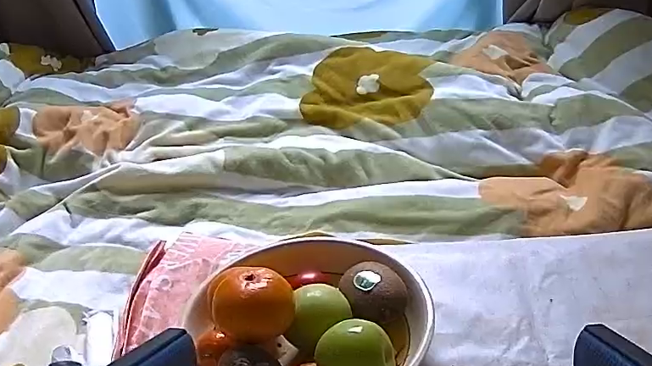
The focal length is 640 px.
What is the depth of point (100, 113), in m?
1.201
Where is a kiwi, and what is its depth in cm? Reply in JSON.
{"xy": [374, 292], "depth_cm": 48.6}
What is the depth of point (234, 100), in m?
1.238
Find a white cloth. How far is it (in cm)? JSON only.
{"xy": [508, 338], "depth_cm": 49.4}
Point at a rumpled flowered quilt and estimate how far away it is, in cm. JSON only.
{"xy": [310, 130], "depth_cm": 115.2}
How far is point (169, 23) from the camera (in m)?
1.726
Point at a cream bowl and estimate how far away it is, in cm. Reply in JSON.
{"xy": [418, 343], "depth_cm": 45.6}
